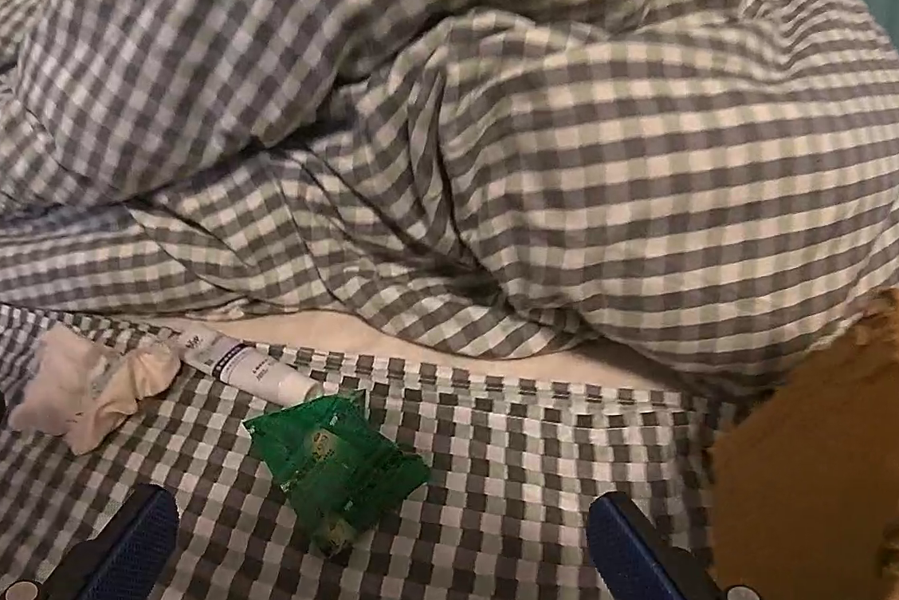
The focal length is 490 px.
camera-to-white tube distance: 27 cm
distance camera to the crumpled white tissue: 23 cm
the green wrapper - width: 5 cm
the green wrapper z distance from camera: 21 cm
